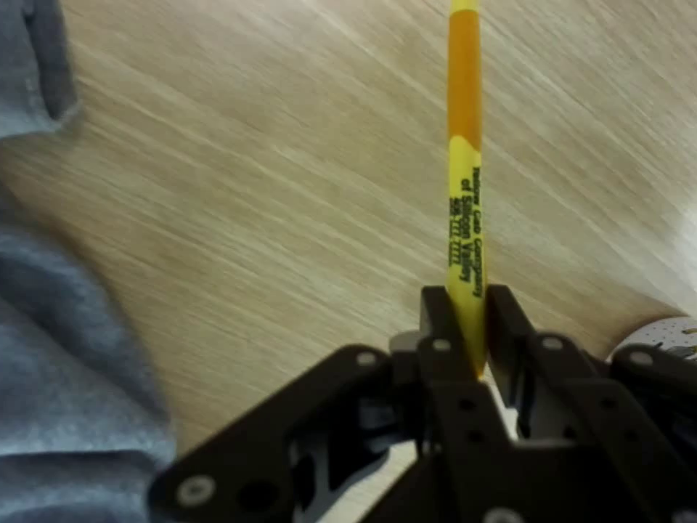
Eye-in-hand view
farther from lens, the yellow pen at (464, 171) or pixel (575, 241): pixel (575, 241)
depth to pixel (189, 138) (cm): 20
pixel (243, 420) depth value (cm): 10
